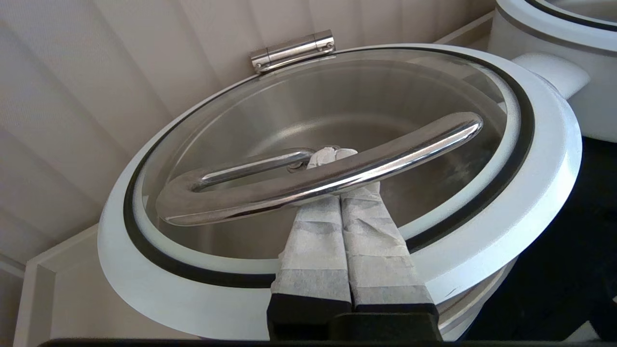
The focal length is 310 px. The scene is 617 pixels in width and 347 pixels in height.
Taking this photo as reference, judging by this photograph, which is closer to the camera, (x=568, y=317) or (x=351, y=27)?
(x=568, y=317)

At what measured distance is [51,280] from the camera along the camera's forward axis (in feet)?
1.340

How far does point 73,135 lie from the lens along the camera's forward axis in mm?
386

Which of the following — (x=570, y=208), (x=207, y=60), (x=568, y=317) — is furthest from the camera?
(x=207, y=60)

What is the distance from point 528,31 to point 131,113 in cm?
47.3

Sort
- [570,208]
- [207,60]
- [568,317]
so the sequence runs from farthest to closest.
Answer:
[207,60], [570,208], [568,317]

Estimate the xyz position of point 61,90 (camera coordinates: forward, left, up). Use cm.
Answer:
(35.8, 28.3, 10.1)

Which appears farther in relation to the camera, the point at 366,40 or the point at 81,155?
the point at 366,40

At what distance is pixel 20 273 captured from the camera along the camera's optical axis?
0.430 meters

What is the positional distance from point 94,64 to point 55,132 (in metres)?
0.096

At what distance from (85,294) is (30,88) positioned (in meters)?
0.248

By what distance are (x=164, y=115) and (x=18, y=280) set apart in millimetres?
299

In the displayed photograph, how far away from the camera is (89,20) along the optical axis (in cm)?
33.9

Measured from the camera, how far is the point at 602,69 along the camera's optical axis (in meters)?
0.309

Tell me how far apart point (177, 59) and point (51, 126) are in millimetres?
166

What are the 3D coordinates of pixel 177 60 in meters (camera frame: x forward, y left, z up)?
(0.400, 0.167, 0.150)

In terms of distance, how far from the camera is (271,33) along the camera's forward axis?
43.3 centimetres

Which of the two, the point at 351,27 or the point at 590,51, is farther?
the point at 351,27

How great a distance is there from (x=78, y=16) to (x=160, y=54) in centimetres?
8.4

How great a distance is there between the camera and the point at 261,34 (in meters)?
0.428

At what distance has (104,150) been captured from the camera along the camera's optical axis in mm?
412

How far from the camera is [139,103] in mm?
404

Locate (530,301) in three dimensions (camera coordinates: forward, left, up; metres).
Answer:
(0.291, -0.207, -0.115)
